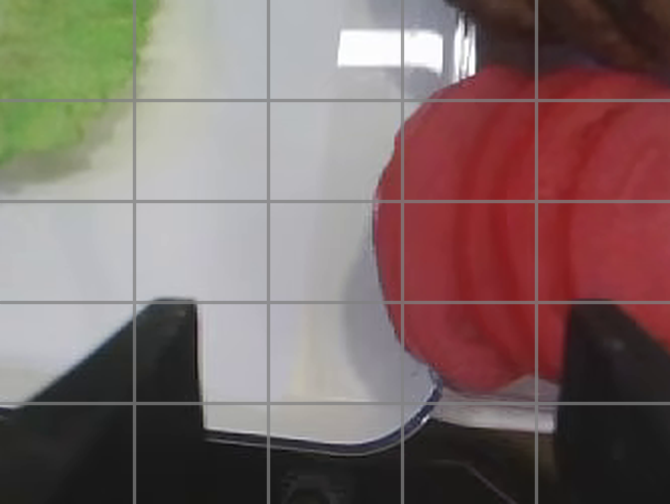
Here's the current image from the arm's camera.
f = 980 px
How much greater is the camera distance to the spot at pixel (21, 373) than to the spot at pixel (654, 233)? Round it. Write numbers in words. eight centimetres
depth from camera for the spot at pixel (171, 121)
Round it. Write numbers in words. thirty-two centimetres
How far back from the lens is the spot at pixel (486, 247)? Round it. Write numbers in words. twenty-three centimetres
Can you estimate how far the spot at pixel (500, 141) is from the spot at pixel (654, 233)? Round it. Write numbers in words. four centimetres
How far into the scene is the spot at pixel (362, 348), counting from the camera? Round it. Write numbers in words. thirty centimetres
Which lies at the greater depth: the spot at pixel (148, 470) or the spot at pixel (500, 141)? the spot at pixel (500, 141)
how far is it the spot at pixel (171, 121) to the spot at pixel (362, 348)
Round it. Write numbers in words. ten centimetres
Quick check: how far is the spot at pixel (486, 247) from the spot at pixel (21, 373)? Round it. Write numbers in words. seventeen centimetres
